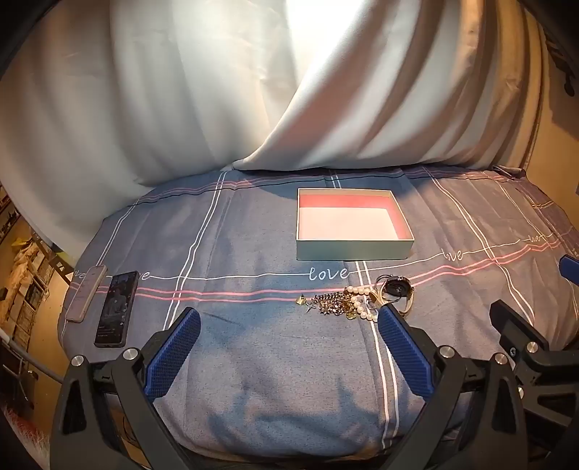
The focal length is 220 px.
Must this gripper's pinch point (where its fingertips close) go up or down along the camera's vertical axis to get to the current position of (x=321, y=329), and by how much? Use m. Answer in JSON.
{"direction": "down", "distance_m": 0.078}

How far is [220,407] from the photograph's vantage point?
7.85 inches

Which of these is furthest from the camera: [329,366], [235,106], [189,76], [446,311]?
[235,106]

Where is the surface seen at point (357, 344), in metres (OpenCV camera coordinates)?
(0.087, 0.129, 0.253)

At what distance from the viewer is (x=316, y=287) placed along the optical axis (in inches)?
12.90

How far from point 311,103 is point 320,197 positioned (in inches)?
7.66

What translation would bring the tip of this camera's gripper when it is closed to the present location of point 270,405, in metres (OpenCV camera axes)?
(-0.021, 0.149, 0.072)

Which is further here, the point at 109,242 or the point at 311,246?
the point at 109,242

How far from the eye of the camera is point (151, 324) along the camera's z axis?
28.5 cm

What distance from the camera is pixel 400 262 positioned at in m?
0.352

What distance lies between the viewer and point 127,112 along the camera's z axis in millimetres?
345

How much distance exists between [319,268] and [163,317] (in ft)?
0.870

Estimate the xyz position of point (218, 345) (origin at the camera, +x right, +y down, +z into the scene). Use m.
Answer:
(-0.094, 0.136, 0.262)

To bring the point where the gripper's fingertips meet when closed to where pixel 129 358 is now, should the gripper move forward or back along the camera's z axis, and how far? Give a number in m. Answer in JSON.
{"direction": "back", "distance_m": 0.071}

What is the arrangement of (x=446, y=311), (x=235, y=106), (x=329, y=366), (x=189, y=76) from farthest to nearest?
(x=235, y=106) > (x=189, y=76) > (x=446, y=311) > (x=329, y=366)

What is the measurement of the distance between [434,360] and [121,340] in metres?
0.386

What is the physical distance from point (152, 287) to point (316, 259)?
29.9 centimetres

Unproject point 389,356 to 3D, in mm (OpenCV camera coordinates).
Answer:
(126, 142, 233)

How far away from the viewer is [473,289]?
0.281 m

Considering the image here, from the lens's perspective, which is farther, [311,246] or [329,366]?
[311,246]

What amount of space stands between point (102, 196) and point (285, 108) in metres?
0.575

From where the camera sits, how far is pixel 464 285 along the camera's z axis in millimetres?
292

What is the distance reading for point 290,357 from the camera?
0.247m

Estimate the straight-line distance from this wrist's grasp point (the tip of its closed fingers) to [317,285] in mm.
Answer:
207

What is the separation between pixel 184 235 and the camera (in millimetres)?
441

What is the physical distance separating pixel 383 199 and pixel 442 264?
7.38 inches

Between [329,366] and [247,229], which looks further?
[247,229]
